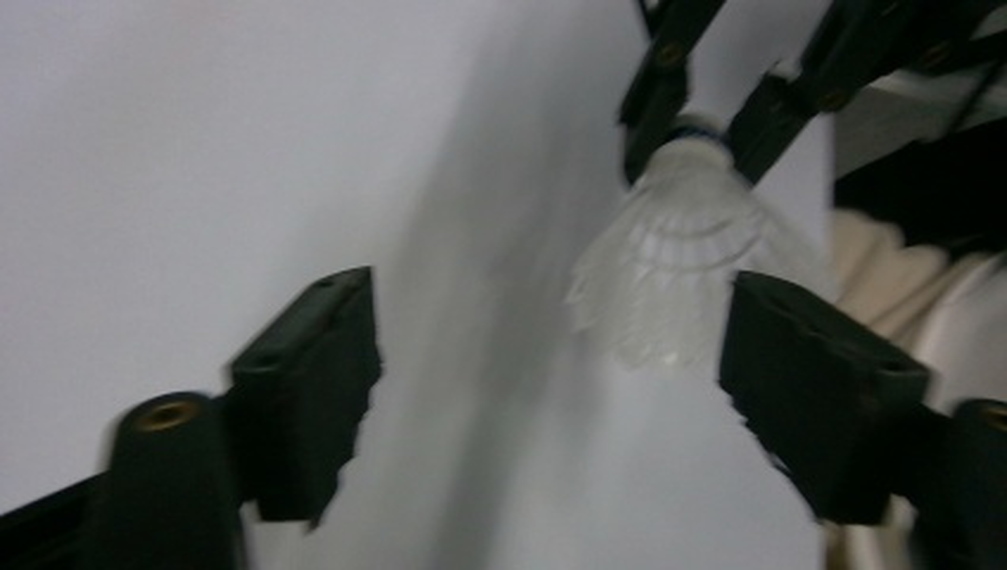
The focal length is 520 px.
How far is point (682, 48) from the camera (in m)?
0.131
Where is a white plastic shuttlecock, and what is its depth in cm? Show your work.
Position in the image: (711, 219)
Endpoints: (603, 341), (764, 204)
Apparent size = sqrt((764 - 603)^2 + (341 - 204)^2) = 211 px
True size: about 5.7 cm
Depth = focal length * true size / apparent size = 520 * 5.7 / 211 = 14.0 cm
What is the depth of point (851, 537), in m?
0.237
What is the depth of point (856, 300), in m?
0.293
